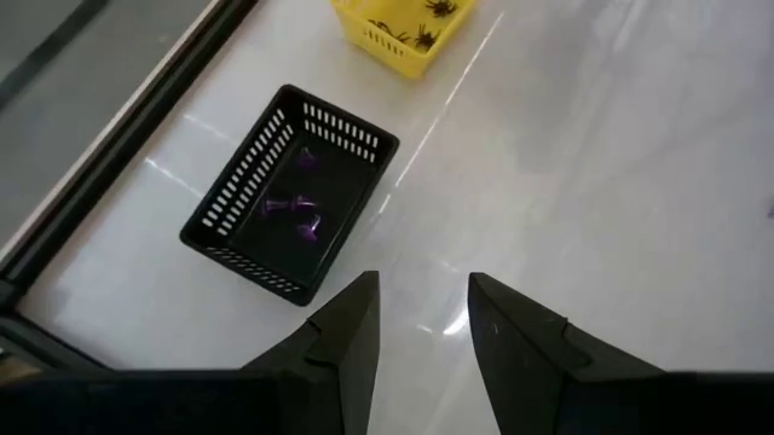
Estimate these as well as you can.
How far ahead along the tool axis is the black basket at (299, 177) from the TCP?
25.6 centimetres
The black basket, left of the hand or right of it?
Left
